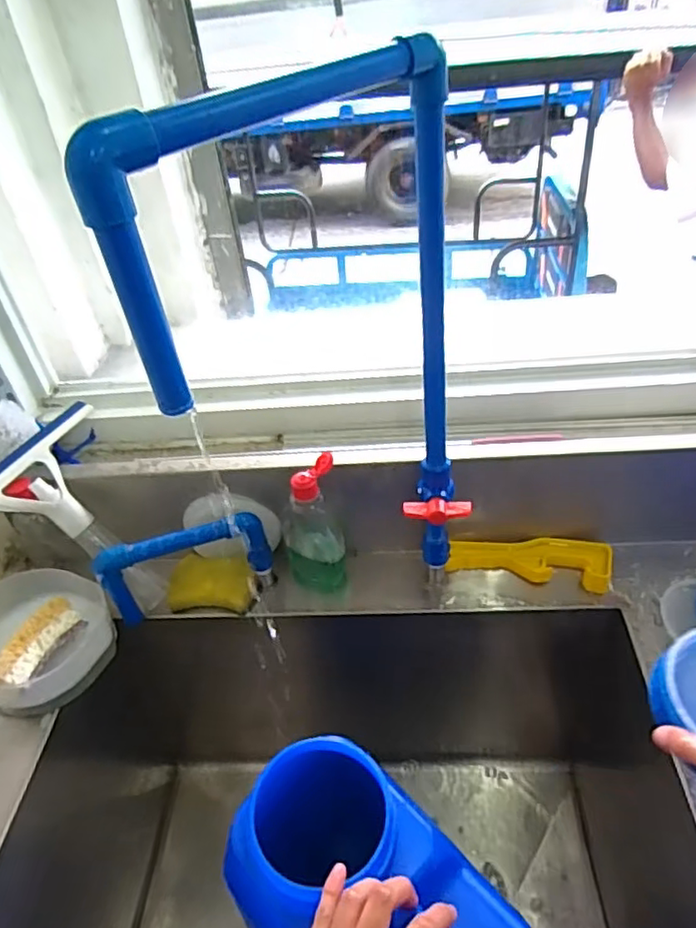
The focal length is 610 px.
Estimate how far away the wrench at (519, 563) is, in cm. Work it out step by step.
Edge pixels: (450, 546), (612, 571)
Real size across the view ≈ 19.4 cm
Apparent size = sqrt((612 - 450)^2 + (571 - 546)^2) = 164 px
Distance from the camera = focal length * real size / apparent size = 610 * 19.4 / 164 = 72.2 cm
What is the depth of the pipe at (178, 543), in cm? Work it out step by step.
Edge pixels: (105, 590), (264, 531)
Real size across the view ≈ 19.3 cm
Apparent size = sqrt((264 - 105)^2 + (590 - 531)^2) = 170 px
Distance from the camera = focal length * real size / apparent size = 610 * 19.3 / 170 = 69.3 cm
